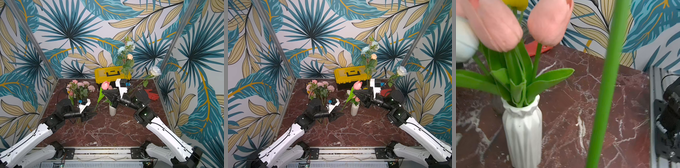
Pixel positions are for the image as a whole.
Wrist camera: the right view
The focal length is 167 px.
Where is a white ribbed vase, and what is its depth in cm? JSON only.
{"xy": [523, 134], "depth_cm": 25.7}
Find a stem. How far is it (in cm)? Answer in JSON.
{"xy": [607, 68], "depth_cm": 5.9}
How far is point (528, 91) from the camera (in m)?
0.208
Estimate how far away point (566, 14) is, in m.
0.140
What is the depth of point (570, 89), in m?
0.548
